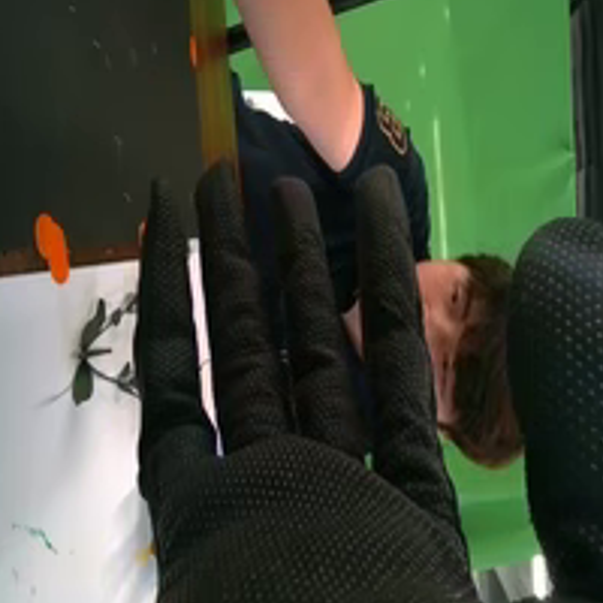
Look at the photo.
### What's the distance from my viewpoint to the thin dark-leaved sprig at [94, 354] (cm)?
19.7 centimetres

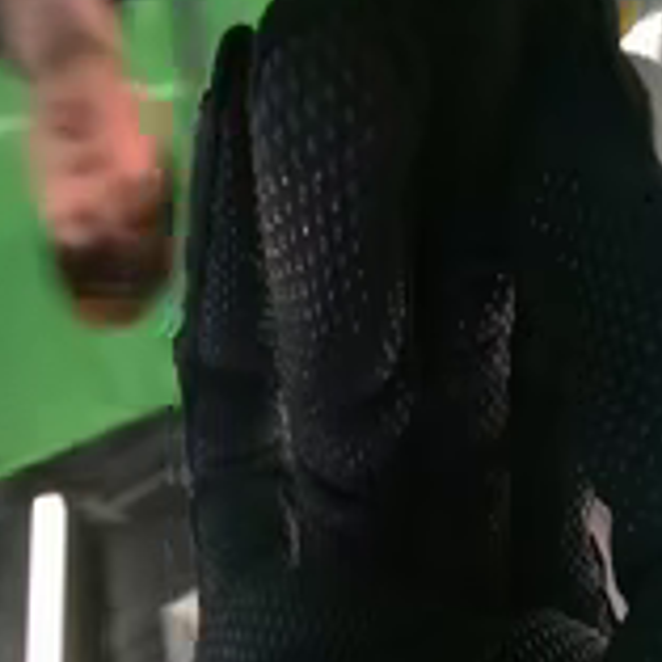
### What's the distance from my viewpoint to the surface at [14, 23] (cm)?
59.4 centimetres

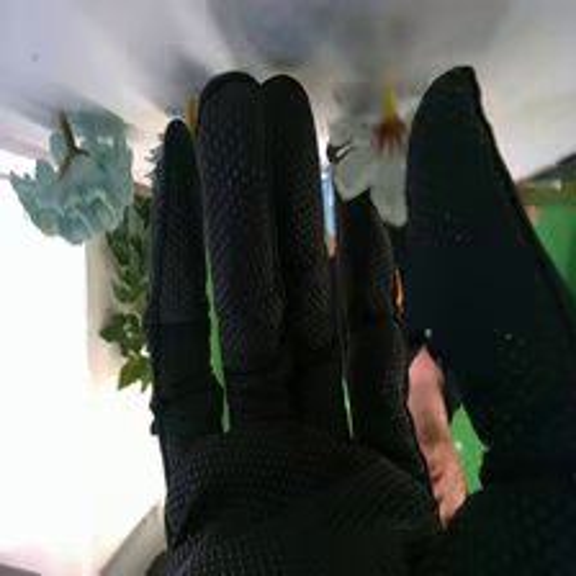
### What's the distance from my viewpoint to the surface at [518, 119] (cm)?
12.5 centimetres

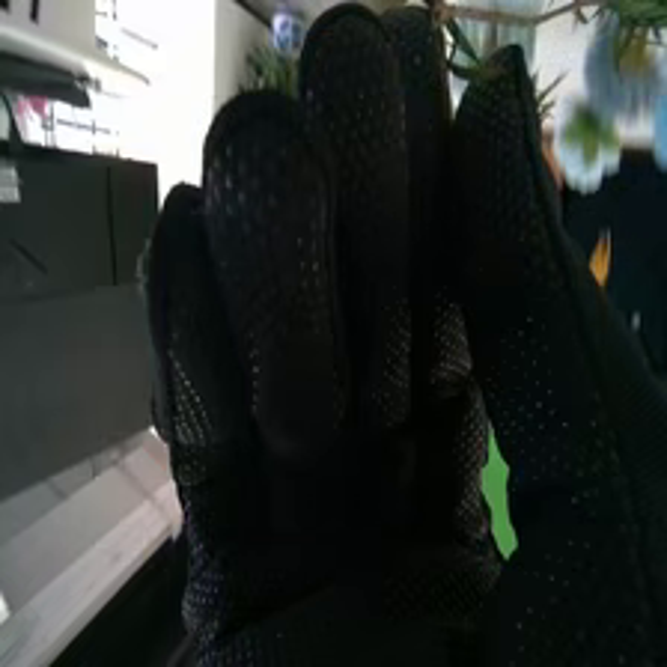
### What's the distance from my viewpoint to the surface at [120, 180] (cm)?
67.8 centimetres

